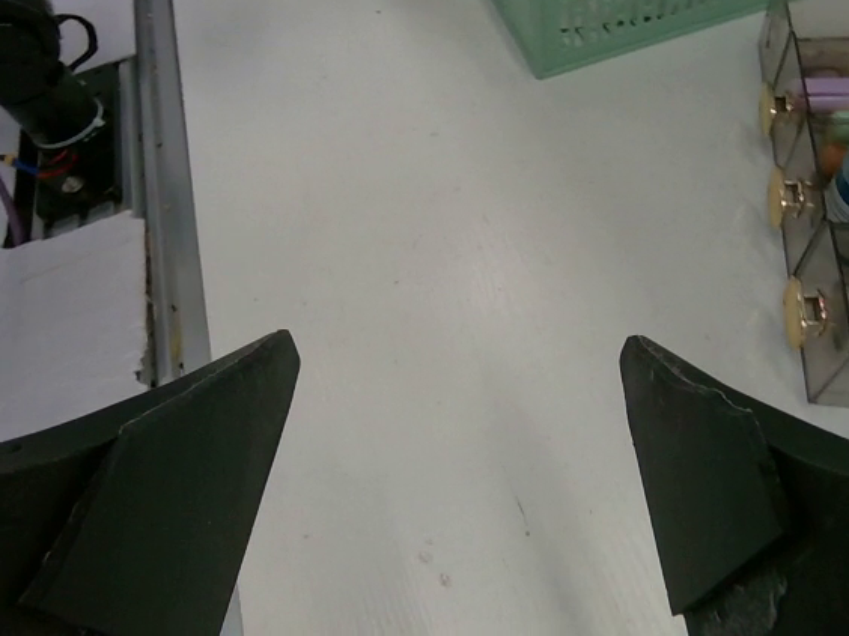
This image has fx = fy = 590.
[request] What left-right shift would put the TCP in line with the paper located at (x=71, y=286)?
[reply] Left: 310 mm.
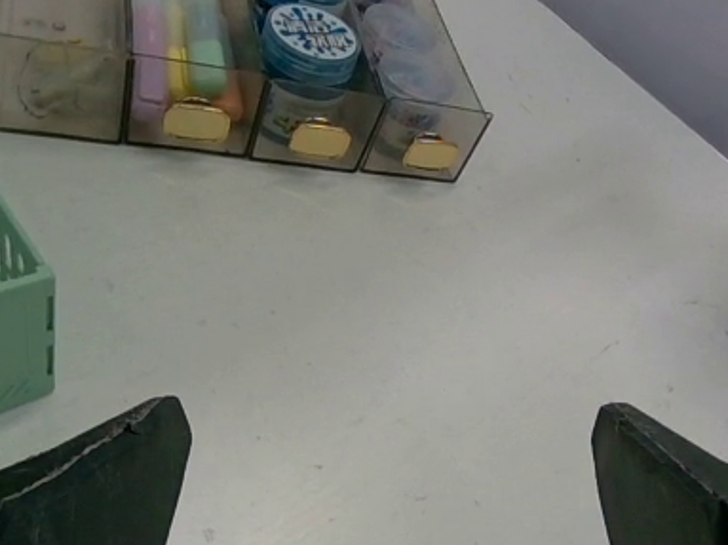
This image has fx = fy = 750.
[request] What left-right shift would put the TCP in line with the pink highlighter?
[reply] Left: 152 mm.
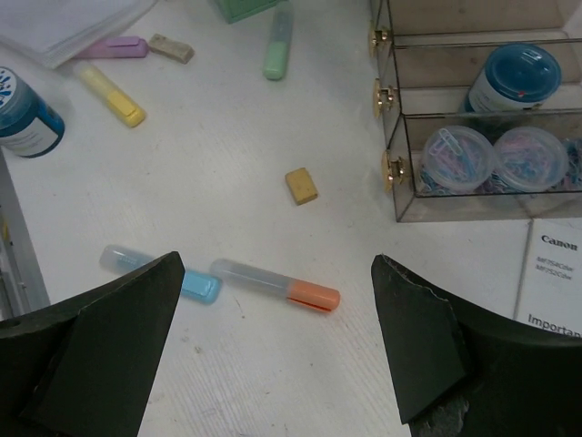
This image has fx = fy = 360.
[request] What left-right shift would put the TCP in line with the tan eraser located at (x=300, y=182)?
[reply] Right: 14 mm.
